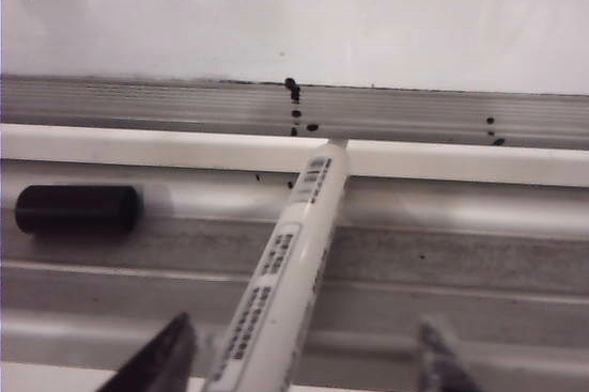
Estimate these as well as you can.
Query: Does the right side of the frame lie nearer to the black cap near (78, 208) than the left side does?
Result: No.
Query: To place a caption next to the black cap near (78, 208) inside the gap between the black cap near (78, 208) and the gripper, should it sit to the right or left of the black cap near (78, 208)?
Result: Right.
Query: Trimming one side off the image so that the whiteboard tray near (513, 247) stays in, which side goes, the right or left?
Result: Left.
